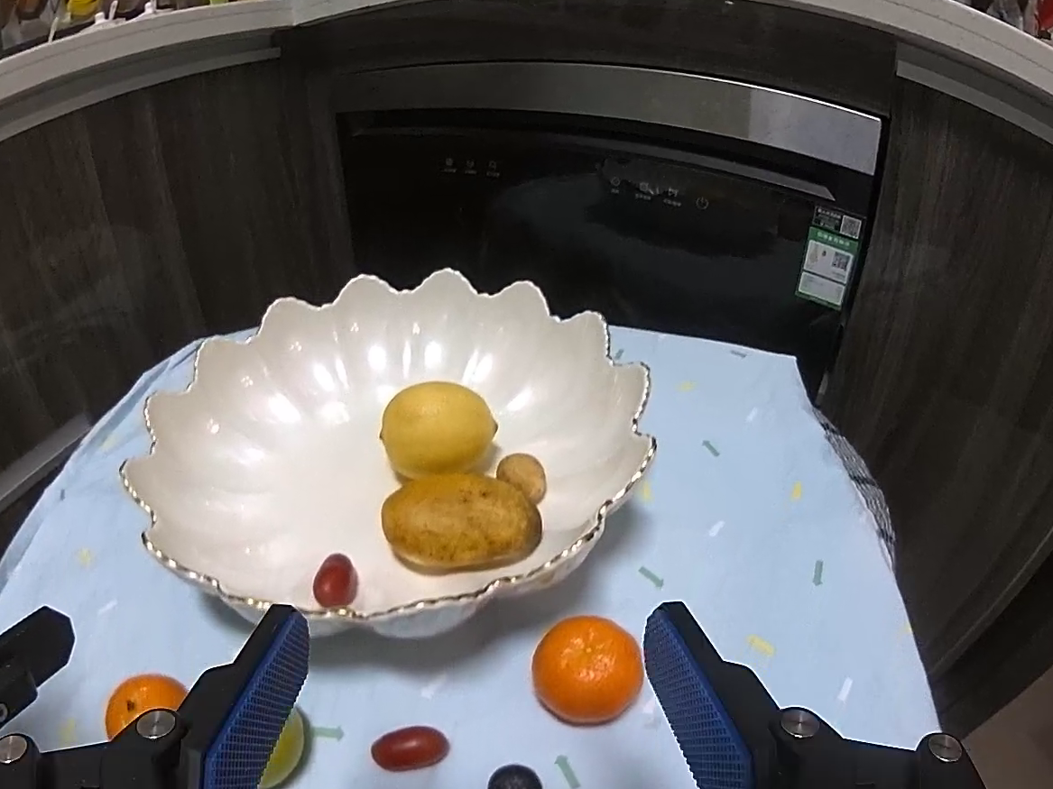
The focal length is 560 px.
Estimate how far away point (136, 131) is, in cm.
41.4
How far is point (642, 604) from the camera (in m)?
0.253
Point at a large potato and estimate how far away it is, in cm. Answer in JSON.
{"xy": [462, 520], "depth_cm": 25.2}
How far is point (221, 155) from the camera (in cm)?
51.3
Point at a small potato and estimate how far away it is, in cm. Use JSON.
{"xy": [521, 476], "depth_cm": 28.6}
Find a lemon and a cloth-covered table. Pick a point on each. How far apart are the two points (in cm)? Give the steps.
Lemon: at (438, 427), depth ≈ 28.2 cm
Cloth-covered table: at (738, 545), depth ≈ 27.3 cm
Gap across the image ≈ 17.2 cm
Depth gap = 28.2 - 27.3 = 0.9 cm
Total distance = sqrt(gap across the image^2 + depth gap^2) = sqrt(17.2^2 + 0.9^2) = 17.2 cm
